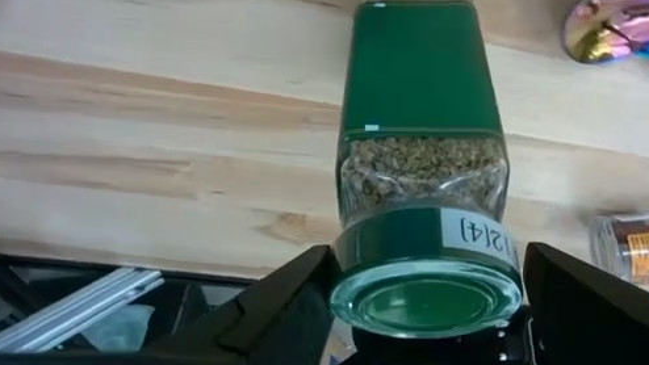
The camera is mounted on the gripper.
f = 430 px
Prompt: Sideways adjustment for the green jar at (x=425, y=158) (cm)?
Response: left by 0.2 centimetres

